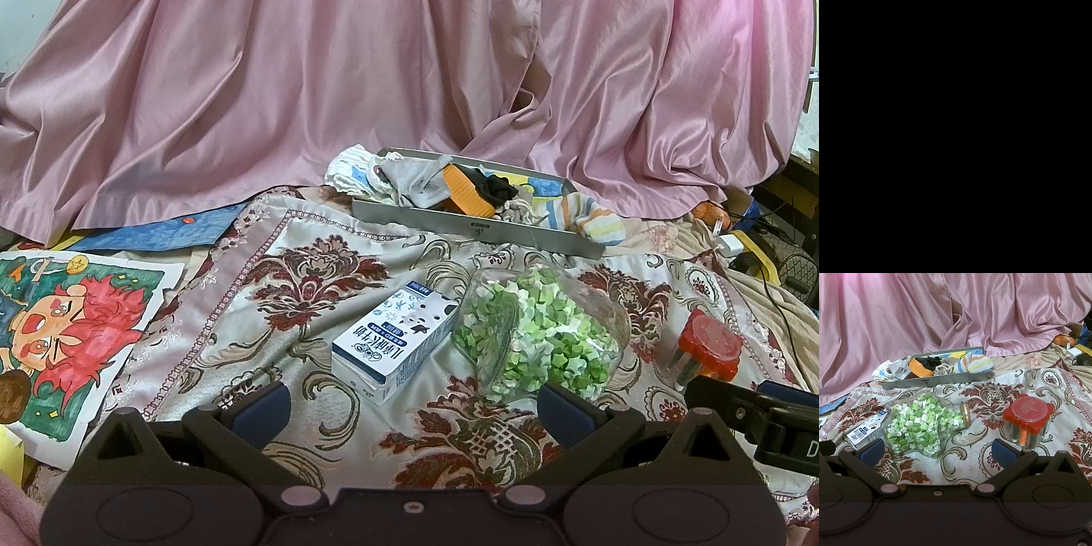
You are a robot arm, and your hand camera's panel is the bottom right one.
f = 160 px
The striped sock located at (978, 363) sits 45.1 centimeters from the camera.
The depth at the grey tray located at (931, 381) is 48.5 centimeters.
Of the spot at (1025, 521) and the spot at (933, 317), the lower depth value goes to the spot at (1025, 521).
Comparing how far the spot at (1016, 475) and the spot at (850, 528) are from the camera, the farther is the spot at (1016, 475).
The spot at (932, 348) lies at roughly 75.2 centimeters from the camera.
From the lens, the spot at (972, 526) is about 4.0 centimeters away.
The striped sock located at (978, 363) and the grey tray located at (931, 381) are 14.9 centimeters apart.
The spot at (932, 451) is at a depth of 27.4 centimeters.
